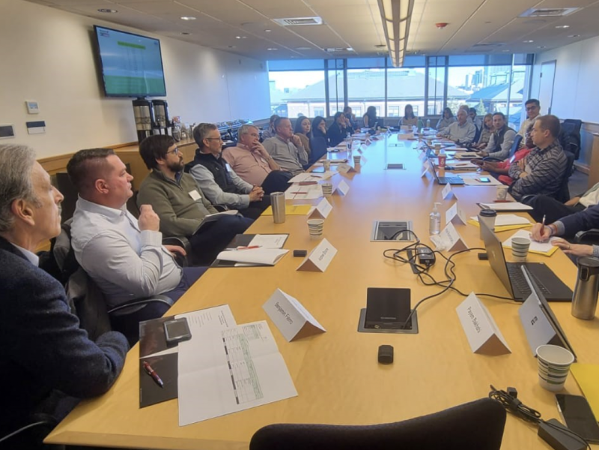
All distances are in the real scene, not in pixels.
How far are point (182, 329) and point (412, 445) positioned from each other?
0.95m

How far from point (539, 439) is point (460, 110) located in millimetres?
8103

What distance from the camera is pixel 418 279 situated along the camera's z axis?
170 centimetres

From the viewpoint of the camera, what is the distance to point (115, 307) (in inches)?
74.9

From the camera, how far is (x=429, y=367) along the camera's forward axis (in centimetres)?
115

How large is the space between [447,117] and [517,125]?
436cm

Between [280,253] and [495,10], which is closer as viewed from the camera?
[280,253]

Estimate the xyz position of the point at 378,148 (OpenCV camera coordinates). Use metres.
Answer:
(1.20, -1.14, 6.38)

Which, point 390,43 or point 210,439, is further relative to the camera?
point 390,43

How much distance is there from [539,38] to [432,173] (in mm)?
6132

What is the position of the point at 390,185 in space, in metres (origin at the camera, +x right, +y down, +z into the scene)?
(0.77, -0.33, 3.56)

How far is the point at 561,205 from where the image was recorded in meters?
3.18

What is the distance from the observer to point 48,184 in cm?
143

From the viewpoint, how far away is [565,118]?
30.5ft

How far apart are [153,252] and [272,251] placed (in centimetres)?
54

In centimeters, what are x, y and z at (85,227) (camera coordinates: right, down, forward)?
(-87, 1, 191)

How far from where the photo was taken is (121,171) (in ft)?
7.01

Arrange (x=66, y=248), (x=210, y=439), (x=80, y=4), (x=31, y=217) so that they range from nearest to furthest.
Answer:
(x=210, y=439)
(x=31, y=217)
(x=66, y=248)
(x=80, y=4)

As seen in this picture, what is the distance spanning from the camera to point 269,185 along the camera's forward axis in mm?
4408

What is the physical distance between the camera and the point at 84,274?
1.82m

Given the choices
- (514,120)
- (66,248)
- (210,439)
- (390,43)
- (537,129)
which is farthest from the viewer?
(514,120)

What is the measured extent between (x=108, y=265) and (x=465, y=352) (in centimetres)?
141

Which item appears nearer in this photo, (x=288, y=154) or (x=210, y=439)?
(x=210, y=439)
